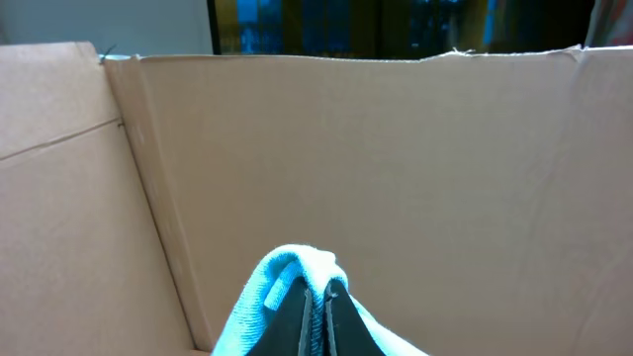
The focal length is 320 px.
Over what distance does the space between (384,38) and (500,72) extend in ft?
4.951

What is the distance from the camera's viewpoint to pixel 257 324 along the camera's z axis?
10.3cm

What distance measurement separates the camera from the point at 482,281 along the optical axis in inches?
23.92

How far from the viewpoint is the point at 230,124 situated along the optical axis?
553mm

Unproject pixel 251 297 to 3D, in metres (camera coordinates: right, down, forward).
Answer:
(-0.021, 0.038, 0.103)

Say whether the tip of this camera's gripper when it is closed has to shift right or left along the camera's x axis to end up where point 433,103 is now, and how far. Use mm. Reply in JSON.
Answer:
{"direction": "right", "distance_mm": 175}

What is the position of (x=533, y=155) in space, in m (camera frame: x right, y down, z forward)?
(0.334, -0.036, 0.492)

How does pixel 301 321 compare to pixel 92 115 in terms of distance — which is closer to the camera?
pixel 301 321

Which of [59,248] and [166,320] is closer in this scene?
[59,248]

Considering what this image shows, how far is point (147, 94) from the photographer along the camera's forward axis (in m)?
0.555

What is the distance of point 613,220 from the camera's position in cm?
51.5

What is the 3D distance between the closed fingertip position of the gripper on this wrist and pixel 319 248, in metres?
0.556

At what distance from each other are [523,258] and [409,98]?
0.362 m

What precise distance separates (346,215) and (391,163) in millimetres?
130

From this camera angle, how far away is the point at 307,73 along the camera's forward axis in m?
0.488

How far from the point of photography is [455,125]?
48.9 cm

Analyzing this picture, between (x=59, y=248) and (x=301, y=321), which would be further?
(x=59, y=248)

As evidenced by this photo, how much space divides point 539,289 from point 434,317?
203 millimetres

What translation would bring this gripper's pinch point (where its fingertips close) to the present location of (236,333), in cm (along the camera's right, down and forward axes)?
(-2.5, 1.6, 0.8)

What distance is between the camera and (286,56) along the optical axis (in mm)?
480

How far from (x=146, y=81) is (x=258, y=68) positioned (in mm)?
205

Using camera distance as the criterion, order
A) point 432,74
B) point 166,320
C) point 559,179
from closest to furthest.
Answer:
point 432,74
point 559,179
point 166,320

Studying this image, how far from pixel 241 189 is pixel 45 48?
365 mm

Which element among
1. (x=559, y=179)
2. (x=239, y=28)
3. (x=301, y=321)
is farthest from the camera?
(x=239, y=28)

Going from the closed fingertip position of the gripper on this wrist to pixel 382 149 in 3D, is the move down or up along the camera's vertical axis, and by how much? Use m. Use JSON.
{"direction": "up", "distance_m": 0.081}

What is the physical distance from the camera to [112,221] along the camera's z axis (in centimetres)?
61.6

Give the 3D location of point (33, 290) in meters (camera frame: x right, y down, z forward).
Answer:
(-0.443, 0.174, 0.496)
